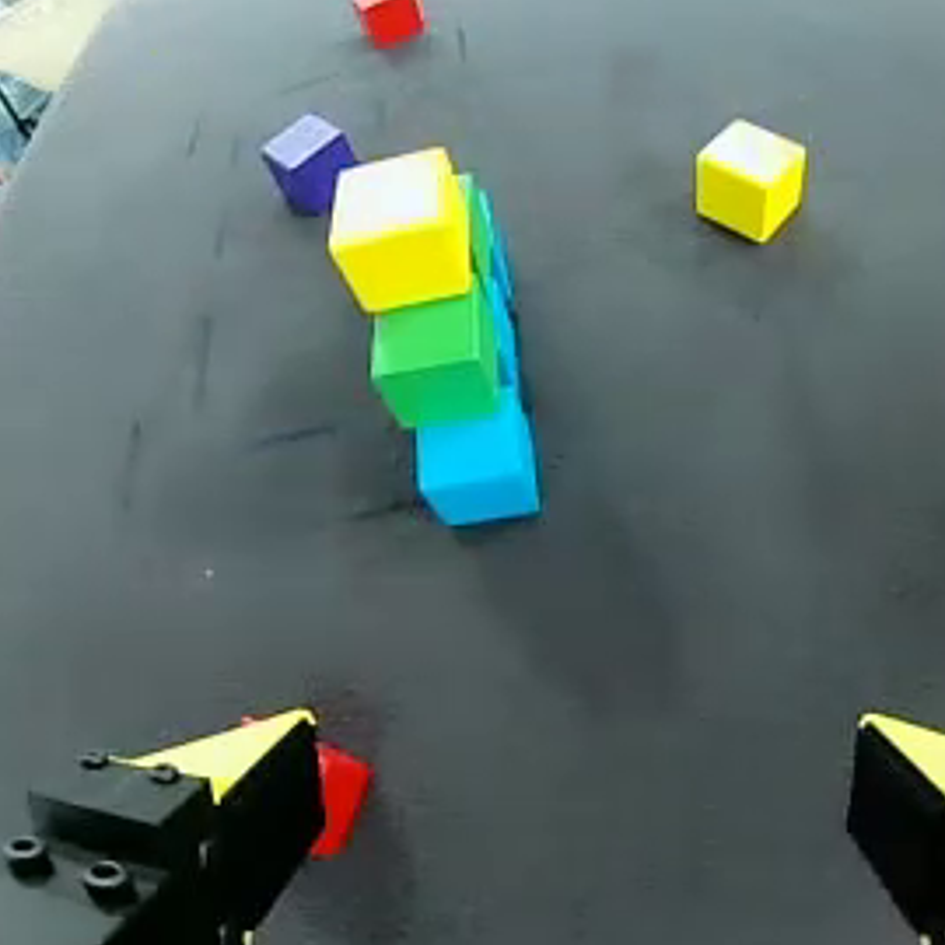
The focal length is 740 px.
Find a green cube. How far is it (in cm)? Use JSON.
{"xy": [435, 369], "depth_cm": 18.9}
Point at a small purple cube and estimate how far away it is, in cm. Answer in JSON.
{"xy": [306, 159], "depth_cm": 28.0}
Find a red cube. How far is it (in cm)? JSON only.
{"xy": [390, 12], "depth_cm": 34.8}
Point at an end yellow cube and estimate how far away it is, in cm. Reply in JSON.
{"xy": [397, 211], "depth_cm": 17.3}
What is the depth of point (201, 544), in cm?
23.8
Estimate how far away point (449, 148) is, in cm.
31.4
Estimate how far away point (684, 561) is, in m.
0.218
